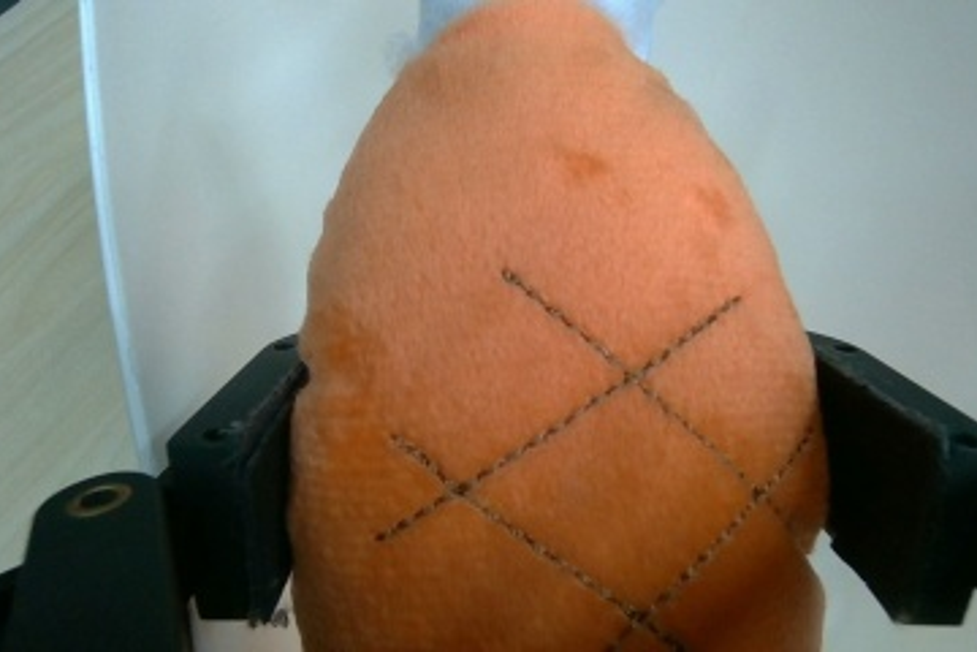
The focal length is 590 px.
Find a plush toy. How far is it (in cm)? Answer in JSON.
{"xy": [560, 495], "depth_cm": 6.6}
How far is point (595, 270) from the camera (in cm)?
6.8
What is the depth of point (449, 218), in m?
0.071
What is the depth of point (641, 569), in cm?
6.6
